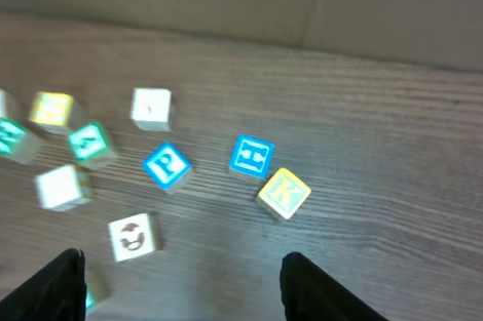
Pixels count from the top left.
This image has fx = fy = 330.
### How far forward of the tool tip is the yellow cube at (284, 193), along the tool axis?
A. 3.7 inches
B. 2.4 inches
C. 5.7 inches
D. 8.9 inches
C

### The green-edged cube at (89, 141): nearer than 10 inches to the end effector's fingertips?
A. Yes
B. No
A

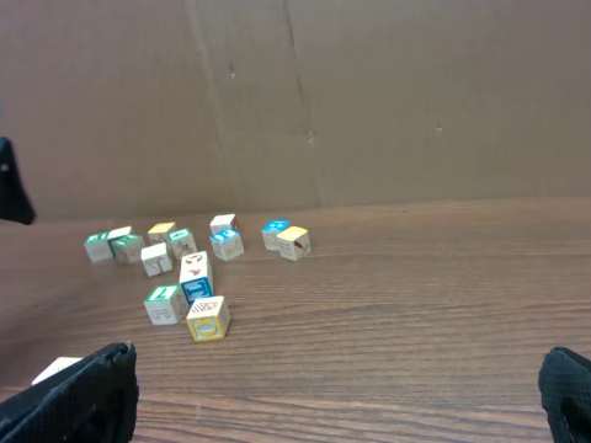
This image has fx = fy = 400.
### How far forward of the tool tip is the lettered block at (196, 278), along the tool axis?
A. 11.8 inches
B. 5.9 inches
A

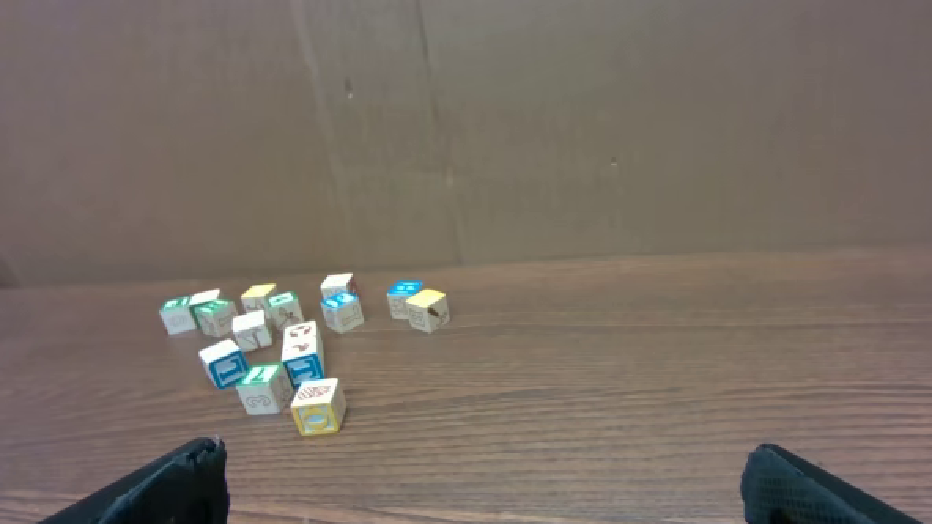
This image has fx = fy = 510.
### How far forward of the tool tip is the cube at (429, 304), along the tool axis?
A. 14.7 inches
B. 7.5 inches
A

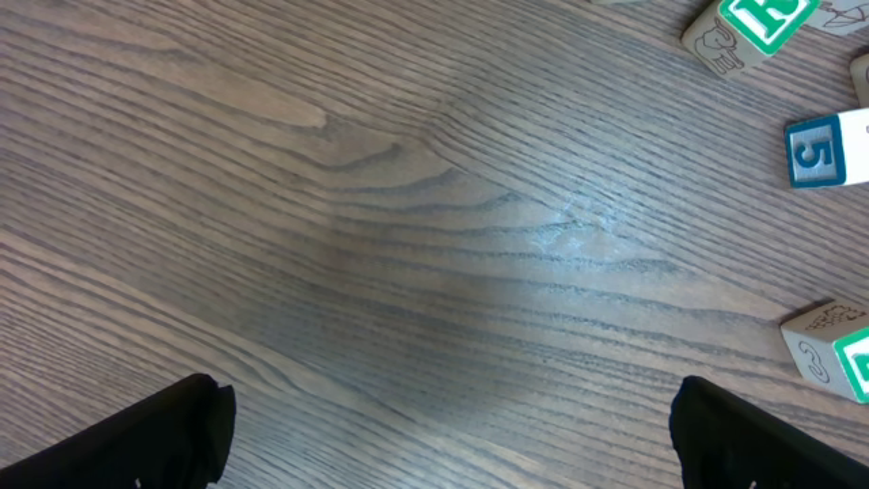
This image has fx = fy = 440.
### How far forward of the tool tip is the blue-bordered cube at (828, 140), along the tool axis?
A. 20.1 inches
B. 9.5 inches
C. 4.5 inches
C

